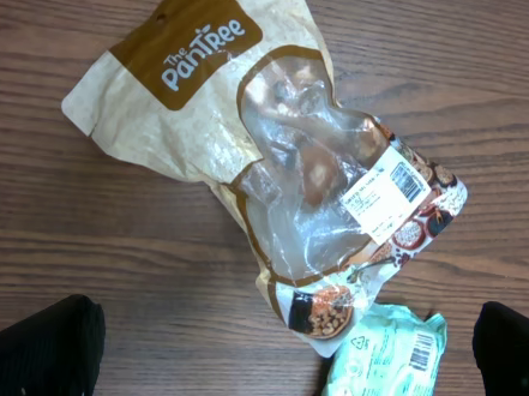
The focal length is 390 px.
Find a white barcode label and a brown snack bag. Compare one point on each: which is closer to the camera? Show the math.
White barcode label: pixel (392, 190), depth: about 23.2 cm
Brown snack bag: pixel (203, 102), depth: about 19.9 cm
Compare the depths: 19.9 < 23.2
Closer: brown snack bag
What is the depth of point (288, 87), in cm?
22.6
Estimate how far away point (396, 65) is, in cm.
26.6
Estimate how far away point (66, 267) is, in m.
0.239
